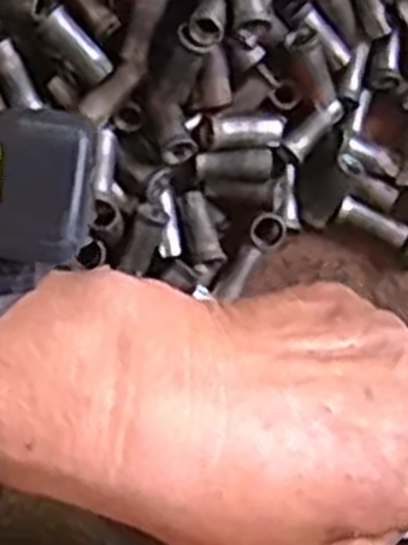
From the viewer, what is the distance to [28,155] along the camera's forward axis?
0.706ft

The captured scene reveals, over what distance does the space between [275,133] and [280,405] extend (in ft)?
0.36

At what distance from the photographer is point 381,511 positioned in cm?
25.1

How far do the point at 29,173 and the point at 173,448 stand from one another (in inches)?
2.75

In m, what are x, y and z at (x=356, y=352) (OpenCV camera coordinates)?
(0.040, 0.021, 0.264)

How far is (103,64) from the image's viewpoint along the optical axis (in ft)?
1.04

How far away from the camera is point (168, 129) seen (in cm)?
31.8

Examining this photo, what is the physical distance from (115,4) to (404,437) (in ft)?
0.52

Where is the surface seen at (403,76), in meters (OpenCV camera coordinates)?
(0.068, -0.066, 0.344)

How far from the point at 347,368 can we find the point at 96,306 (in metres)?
0.07

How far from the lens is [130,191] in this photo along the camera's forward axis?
0.32 m

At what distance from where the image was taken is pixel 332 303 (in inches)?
10.88

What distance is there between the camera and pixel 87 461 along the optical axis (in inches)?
9.14

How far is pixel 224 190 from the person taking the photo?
0.33 metres

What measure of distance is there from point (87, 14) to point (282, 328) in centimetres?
12.1

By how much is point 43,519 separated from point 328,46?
0.18 meters

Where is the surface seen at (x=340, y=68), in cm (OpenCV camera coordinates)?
(4.5, -6.6, 33.2)

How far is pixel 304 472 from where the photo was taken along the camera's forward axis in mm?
244
